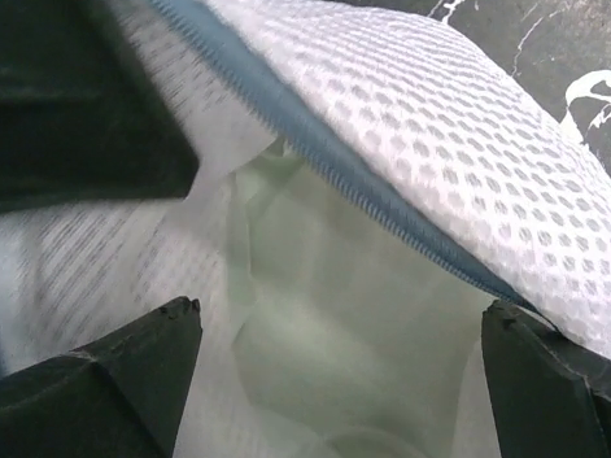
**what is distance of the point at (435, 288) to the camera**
19.2cm

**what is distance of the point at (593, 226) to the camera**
11.4cm

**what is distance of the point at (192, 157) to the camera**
13.6cm

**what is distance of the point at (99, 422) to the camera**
9.6cm

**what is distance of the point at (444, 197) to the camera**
10.2cm

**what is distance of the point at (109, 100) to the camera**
11.4cm

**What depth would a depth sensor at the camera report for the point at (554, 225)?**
11.0cm

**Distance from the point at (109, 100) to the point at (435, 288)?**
12.3cm

